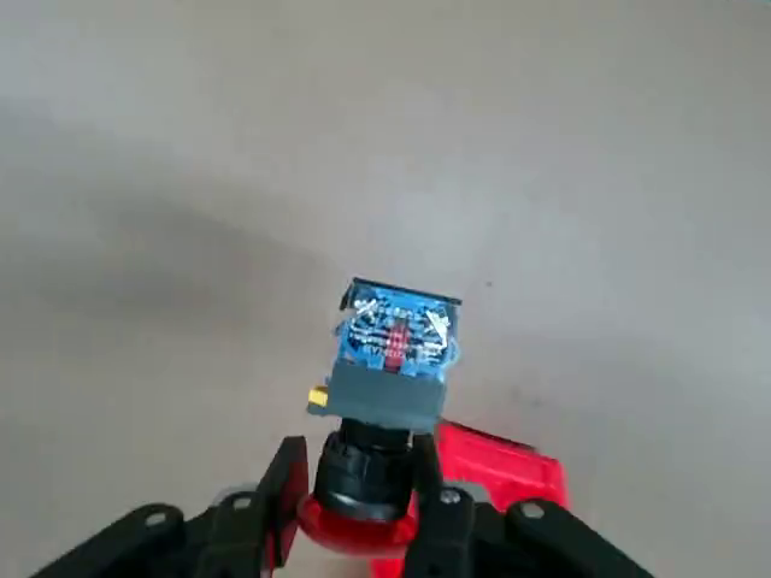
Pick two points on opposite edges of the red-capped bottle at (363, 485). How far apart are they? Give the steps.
Physical size ≈ 3.3 cm
Endpoints: (350, 552), (376, 427)
Size in the image = √((376 − 350)² + (552 − 427)²) = 128 px
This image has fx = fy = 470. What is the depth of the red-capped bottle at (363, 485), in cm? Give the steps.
Distance = focal length × physical size ÷ size in the image = 470 × 3.3 ÷ 128 = 12.1 cm
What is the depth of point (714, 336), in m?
0.41
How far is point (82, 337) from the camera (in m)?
0.34
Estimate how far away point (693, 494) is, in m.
0.44
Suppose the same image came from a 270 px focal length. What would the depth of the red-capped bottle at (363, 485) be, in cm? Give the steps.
Distance = focal length × physical size ÷ size in the image = 270 × 3.3 ÷ 128 = 7.0 cm
